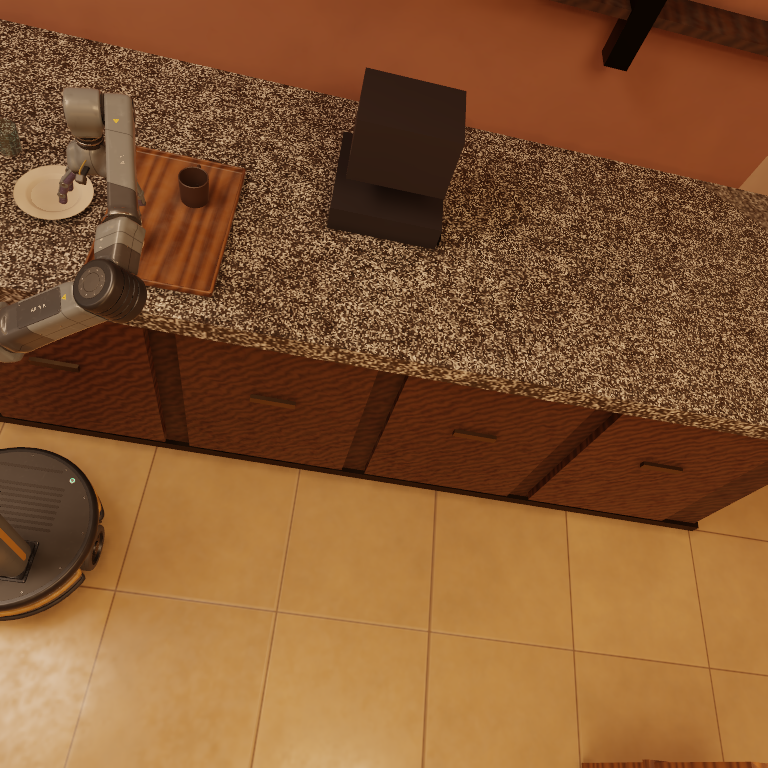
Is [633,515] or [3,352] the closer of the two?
[3,352]

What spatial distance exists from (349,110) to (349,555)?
1757mm

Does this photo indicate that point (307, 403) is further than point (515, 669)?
No

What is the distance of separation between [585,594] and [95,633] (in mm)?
1995

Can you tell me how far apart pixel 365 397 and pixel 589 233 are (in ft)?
3.258

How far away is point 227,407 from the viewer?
245.2 cm

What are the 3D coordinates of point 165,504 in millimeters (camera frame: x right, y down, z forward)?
(-899, 496, 2739)

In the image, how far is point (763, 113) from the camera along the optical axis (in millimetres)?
2440

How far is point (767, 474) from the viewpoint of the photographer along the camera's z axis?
2622 millimetres

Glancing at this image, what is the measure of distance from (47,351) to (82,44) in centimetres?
109.7

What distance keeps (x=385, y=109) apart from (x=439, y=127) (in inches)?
6.16

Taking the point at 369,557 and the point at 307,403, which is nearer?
the point at 307,403

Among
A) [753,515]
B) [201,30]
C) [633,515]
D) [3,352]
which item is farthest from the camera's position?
[753,515]

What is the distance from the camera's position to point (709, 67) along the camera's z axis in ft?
7.571

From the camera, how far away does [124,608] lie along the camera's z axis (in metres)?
2.518

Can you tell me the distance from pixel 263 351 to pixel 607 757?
6.754ft

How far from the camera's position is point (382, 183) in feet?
6.466

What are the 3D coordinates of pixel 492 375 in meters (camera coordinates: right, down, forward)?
(0.325, -0.025, 1.991)

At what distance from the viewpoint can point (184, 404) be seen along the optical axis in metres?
2.461

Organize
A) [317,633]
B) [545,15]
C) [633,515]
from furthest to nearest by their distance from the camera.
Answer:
[633,515] > [317,633] > [545,15]

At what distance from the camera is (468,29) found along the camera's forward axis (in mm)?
2266

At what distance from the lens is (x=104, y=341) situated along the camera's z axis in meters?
2.133

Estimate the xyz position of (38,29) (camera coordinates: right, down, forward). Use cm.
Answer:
(-121.4, -124.5, 233.8)
